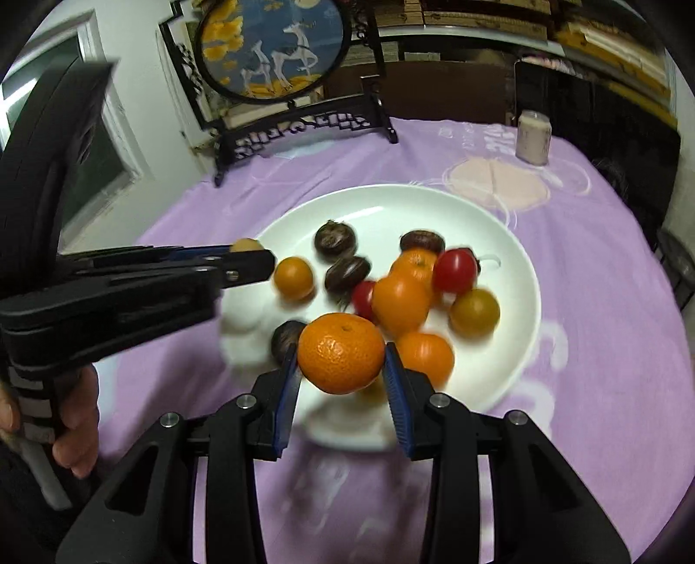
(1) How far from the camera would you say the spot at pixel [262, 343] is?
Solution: 8.0 inches.
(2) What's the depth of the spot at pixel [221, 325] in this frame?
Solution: 7.4 inches.
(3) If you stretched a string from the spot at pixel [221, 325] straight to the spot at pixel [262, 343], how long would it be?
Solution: 1.4 inches.
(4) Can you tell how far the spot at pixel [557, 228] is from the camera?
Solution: 9.2 inches.
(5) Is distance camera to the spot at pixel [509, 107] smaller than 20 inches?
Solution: No.
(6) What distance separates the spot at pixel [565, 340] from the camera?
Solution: 6.1 inches.
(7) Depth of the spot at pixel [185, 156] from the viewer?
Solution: 45.9 inches.
